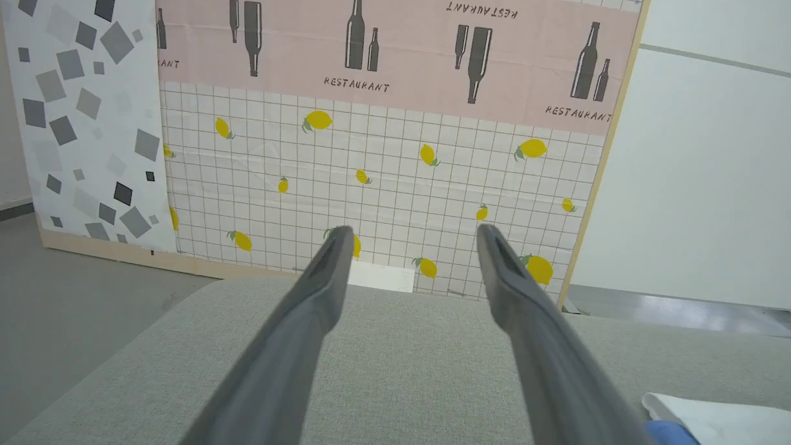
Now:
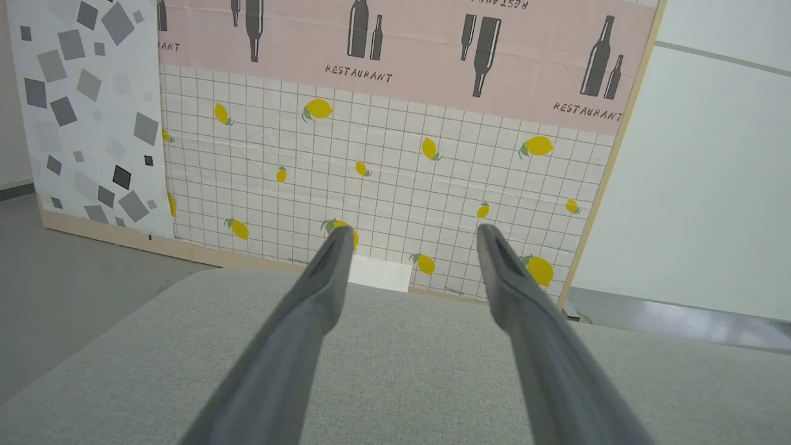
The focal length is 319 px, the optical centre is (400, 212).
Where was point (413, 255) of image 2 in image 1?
[416, 259]
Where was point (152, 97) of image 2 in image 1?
[152, 114]
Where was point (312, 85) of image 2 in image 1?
[311, 97]
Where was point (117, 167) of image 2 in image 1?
[118, 184]
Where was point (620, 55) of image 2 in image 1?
[607, 59]
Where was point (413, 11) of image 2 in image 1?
[408, 24]
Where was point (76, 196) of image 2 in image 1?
[77, 215]
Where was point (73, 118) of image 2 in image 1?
[73, 137]
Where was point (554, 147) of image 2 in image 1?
[548, 149]
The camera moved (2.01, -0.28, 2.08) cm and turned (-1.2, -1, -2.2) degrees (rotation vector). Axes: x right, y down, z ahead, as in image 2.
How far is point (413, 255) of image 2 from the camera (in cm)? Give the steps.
Same point in image 1: (416, 259)
Lens distortion: small
Without the rotation = (416, 259) rotated by (1.2, 1, 2.2) degrees = (420, 253)
Shift in x = 420 - 413 = 7 px, too small to triangulate
Estimated depth ≈ 97.9 cm
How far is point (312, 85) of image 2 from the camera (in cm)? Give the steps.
Same point in image 1: (311, 97)
Lens distortion: small
Without the rotation = (311, 97) rotated by (1.2, 1, 2.2) degrees = (321, 87)
Shift in x = 321 - 312 = 9 px, too small to triangulate
Estimated depth ≈ 85.3 cm
